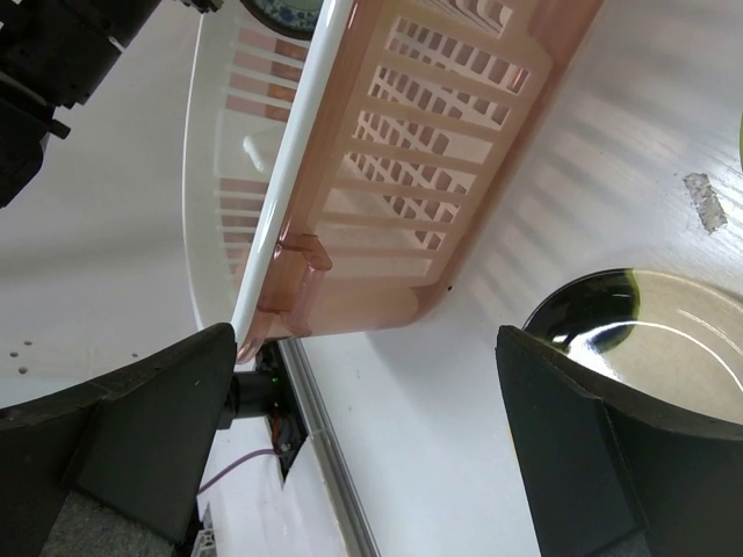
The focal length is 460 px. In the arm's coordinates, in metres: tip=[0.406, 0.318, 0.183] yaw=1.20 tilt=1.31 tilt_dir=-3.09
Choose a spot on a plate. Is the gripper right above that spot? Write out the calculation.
Plate: at (662, 333)
Where the gripper would land: (630, 347)
Gap right in the picture ~ 0.017 m
Gap up in the picture ~ 0.007 m
Picture right, in the arm's axes = (cos(yaw), sin(yaw)) = (cos(1.20), sin(1.20)) = (0.362, 0.932)
Picture up, in the arm's axes = (-sin(yaw), cos(yaw)) = (-0.932, 0.362)
Move = gap right * picture right + gap up * picture up = 0.017 * (0.362, 0.932) + 0.007 * (-0.932, 0.362) = (0.000, 0.018) m
Target = tip + move = (0.406, 0.318) + (0.000, 0.018) = (0.406, 0.336) m
Distance to move = sqrt(0.000**2 + 0.018**2) = 0.018 m
Lined up (within 0.02 m)? 0.018 < 0.02, so yes
